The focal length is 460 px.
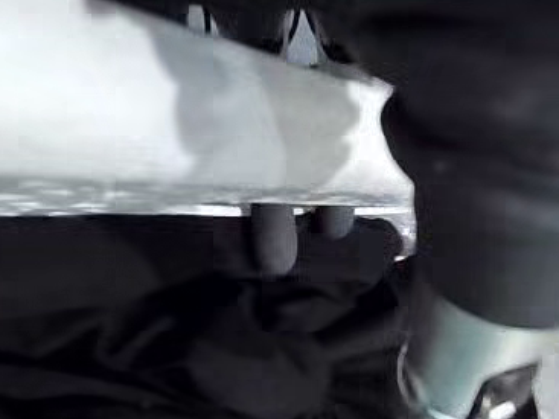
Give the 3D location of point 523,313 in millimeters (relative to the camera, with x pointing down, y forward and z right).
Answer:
(16, 66, 37)

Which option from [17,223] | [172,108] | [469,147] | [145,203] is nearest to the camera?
[469,147]

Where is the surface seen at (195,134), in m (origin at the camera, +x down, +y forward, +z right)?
(-0.012, 0.079, -0.014)

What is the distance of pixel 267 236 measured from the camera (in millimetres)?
134

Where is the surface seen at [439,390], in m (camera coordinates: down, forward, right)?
(0.033, 0.080, 0.029)

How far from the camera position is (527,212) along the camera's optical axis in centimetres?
5.5

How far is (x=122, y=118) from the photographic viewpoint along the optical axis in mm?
68

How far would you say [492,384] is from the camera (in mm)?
75

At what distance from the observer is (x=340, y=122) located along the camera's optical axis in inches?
3.97

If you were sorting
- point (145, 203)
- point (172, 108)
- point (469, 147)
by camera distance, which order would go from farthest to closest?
1. point (145, 203)
2. point (172, 108)
3. point (469, 147)

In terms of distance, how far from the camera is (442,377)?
0.254 feet

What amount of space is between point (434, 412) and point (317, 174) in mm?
55

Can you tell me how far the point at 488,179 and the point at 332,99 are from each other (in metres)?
0.051

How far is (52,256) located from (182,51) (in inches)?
2.91

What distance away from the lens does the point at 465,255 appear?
0.064 metres

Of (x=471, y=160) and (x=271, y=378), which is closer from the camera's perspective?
(x=471, y=160)

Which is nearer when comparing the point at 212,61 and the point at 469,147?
the point at 469,147

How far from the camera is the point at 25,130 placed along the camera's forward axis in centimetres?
6.2

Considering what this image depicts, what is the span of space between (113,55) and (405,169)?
4.5 cm

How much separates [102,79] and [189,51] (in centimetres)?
2.0

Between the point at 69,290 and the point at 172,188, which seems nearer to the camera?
the point at 172,188

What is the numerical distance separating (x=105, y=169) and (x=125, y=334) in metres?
0.086

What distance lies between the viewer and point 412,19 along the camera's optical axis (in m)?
0.053
